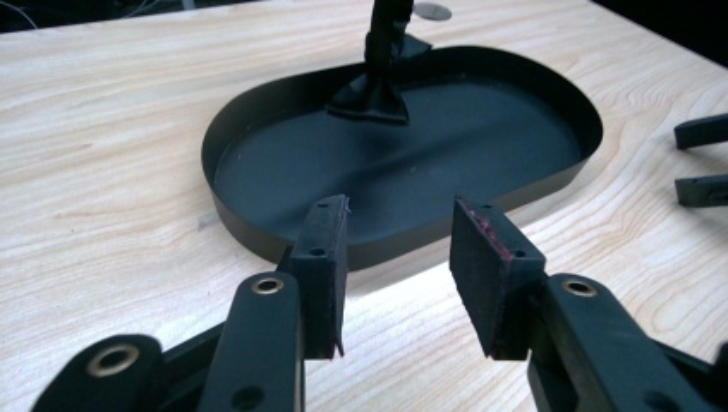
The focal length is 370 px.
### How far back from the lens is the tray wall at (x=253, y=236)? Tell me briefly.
Seen from the camera, the tray wall at (x=253, y=236) lies at a depth of 0.197m.

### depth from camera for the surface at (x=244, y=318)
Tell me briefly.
Seen from the camera, the surface at (x=244, y=318) lies at a depth of 0.062m.

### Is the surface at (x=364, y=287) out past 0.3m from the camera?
no

